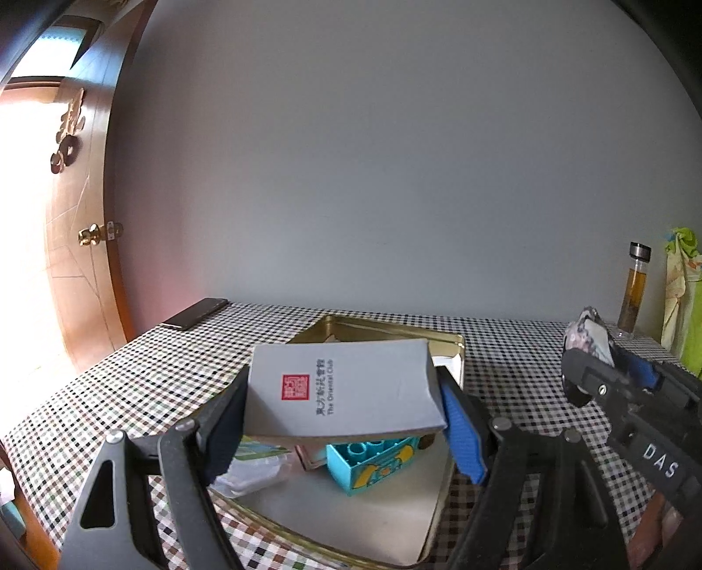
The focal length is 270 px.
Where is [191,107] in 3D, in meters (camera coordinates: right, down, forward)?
(-0.395, -0.498, 0.477)

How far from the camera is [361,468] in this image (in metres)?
0.15

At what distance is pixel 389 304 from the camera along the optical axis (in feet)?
1.75

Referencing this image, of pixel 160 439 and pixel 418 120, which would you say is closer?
pixel 160 439

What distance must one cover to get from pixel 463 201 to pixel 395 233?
0.478ft

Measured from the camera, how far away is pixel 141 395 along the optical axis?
246mm

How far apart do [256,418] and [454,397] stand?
0.243 ft

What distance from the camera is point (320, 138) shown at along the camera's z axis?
45.7cm

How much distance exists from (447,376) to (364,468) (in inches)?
3.83

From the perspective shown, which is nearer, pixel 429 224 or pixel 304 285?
pixel 429 224

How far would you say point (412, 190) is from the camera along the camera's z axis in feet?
1.49

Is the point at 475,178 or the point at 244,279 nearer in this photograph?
the point at 475,178

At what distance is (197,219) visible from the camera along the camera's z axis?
0.57 metres

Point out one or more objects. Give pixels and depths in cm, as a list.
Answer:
- teal brick (373, 465): 15.3 cm
- grey box (347, 388): 9.7 cm
- gold tin (452, 347): 31.5 cm

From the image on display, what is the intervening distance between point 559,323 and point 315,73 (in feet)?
2.44

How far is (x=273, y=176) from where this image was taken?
0.50m

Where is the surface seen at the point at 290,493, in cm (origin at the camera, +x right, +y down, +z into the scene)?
(-3.9, 14.3, 15.6)

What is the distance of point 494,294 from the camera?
1.563 feet
